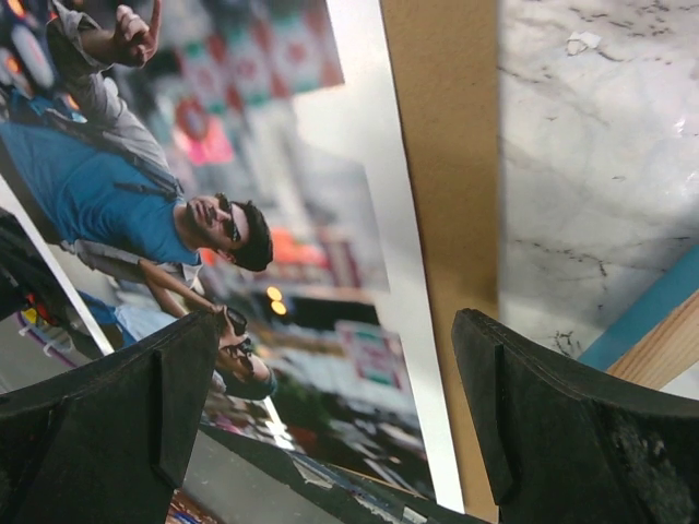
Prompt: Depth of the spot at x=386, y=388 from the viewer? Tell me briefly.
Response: From where the picture was taken, the spot at x=386, y=388 is about 216 millimetres away.

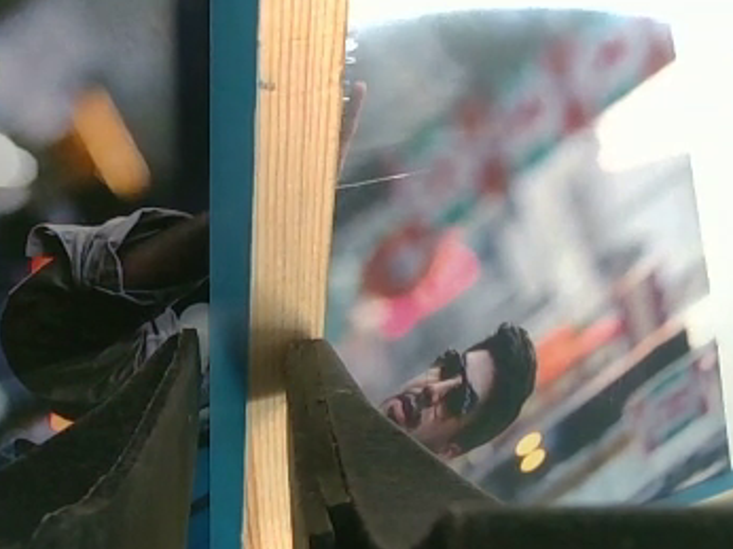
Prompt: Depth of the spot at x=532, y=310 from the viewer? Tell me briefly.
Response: From where the picture was taken, the spot at x=532, y=310 is about 211 millimetres away.

